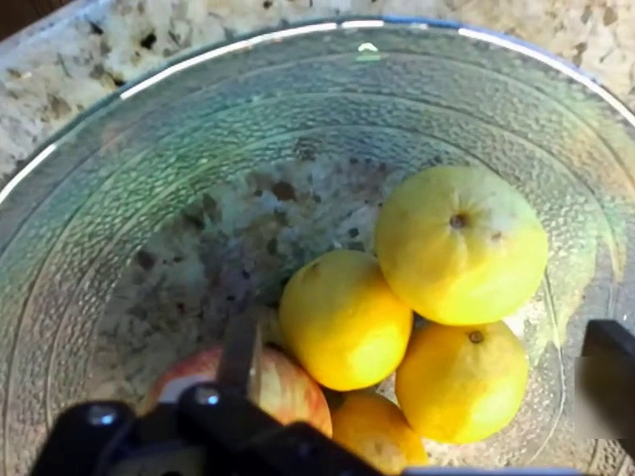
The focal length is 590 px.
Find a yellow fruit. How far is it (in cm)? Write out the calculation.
Position in the image: (462, 382)
Opposite edges: (394, 383), (527, 383)
Size in pixels = 527 - 394 = 133 px
Real size ≈ 5.7 cm
Distance = focal length * real size / size in pixels = 590 * 5.7 / 133 = 25.3 cm
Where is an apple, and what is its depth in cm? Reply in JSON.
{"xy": [293, 387], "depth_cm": 23.5}
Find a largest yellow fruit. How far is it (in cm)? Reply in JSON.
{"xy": [461, 244], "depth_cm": 20.5}
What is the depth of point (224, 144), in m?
0.214
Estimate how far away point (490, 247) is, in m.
0.206
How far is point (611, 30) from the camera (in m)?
0.284
